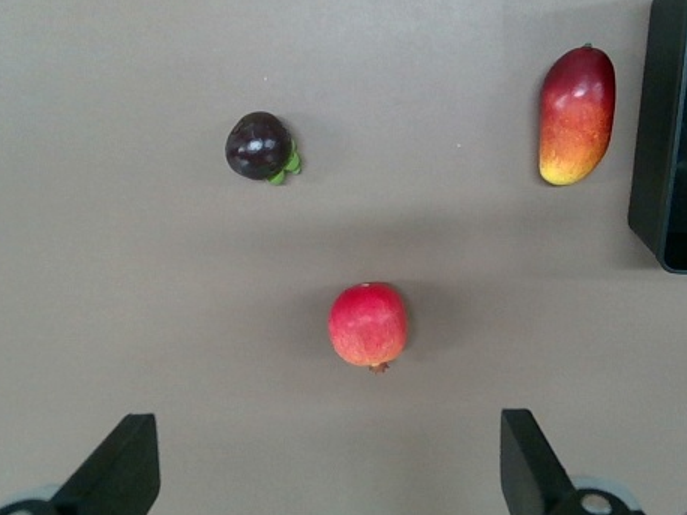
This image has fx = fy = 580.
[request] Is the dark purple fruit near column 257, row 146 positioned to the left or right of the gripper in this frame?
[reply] left
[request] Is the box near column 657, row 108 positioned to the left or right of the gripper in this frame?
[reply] right
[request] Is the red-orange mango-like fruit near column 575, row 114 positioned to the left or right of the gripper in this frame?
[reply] right
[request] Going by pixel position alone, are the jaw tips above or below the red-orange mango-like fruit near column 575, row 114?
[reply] Below.
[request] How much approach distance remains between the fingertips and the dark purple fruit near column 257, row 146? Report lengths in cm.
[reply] 35.7
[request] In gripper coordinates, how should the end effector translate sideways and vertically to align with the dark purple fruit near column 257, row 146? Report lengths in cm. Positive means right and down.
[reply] -8.9, -8.3
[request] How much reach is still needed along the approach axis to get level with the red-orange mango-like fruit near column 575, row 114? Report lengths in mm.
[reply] 335
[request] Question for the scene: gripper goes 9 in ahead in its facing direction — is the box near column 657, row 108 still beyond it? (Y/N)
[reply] Y.
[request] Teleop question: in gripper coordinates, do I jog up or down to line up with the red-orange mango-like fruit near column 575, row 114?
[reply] up
